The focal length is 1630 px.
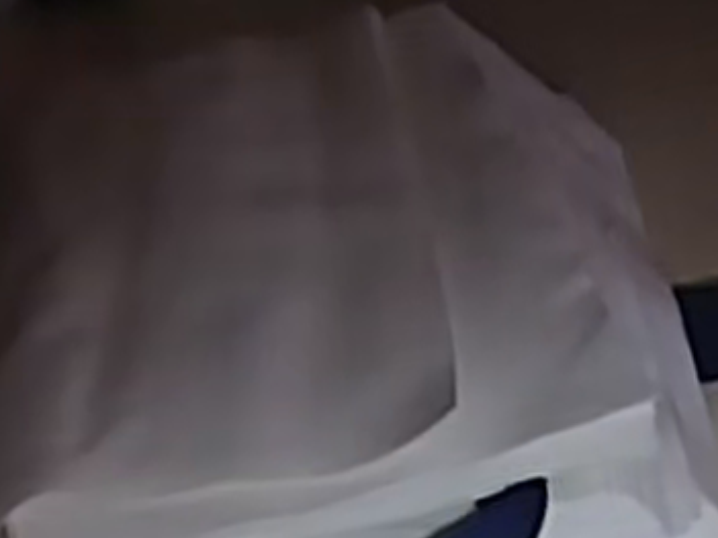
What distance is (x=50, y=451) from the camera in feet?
1.215

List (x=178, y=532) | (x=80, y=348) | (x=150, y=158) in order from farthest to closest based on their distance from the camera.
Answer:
(x=150, y=158), (x=80, y=348), (x=178, y=532)

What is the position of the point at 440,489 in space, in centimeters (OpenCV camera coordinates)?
(1.8, 5.0, 36.7)

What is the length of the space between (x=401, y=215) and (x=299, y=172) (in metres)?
0.032

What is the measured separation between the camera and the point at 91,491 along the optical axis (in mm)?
364

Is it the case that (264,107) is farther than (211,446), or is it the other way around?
(264,107)

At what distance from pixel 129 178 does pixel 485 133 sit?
97 millimetres

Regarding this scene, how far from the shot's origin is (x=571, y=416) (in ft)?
1.210

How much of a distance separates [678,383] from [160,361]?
0.456 ft

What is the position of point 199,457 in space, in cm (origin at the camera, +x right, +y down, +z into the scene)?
(-3.5, 4.2, 36.8)

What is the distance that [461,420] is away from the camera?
1.184 ft

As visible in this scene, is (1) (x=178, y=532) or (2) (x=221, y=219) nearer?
(1) (x=178, y=532)

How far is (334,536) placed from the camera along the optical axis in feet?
1.216

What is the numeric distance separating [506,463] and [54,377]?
0.357 ft

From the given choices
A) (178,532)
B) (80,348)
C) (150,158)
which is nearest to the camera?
(178,532)

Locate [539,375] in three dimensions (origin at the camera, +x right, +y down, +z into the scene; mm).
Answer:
(42, 25, 380)

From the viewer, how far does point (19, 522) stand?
1.190 ft

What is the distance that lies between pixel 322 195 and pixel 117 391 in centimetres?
8.3

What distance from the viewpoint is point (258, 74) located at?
1.563ft

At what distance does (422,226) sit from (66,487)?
0.381 ft

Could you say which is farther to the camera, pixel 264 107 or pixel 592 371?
pixel 264 107

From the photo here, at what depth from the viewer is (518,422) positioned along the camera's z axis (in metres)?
0.368

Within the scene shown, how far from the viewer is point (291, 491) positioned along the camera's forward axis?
361 mm
